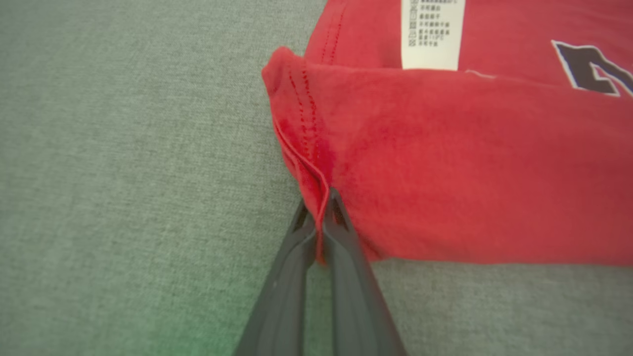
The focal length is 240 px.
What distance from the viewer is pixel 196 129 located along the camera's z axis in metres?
0.109

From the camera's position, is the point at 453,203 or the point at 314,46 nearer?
the point at 453,203

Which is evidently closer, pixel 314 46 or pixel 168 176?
pixel 168 176

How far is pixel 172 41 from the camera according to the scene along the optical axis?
5.10 inches

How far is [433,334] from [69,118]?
0.188 m

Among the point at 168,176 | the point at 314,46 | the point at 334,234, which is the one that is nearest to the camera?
the point at 334,234

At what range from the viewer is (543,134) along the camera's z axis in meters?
0.100

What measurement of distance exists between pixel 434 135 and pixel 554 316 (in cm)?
8.5

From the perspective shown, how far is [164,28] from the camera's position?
135 mm

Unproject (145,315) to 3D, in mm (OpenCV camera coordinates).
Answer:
(-63, 47, 85)

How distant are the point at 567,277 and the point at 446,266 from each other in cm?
5.1

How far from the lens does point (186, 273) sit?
3.53 inches

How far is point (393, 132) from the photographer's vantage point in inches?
4.09

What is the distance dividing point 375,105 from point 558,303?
0.108 meters

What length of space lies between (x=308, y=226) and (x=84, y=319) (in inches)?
3.56

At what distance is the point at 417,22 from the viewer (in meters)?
0.100

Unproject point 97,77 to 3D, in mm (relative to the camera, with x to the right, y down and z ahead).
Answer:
(-117, -59, 120)

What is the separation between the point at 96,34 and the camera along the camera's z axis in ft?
0.442

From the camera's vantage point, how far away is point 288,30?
0.439 ft

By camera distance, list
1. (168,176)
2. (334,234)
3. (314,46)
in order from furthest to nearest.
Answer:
1. (314,46)
2. (168,176)
3. (334,234)

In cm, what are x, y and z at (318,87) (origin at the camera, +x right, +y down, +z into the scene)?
(0.0, -4.4, 10.5)

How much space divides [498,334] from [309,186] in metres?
0.089

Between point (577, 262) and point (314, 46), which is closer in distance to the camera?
point (577, 262)
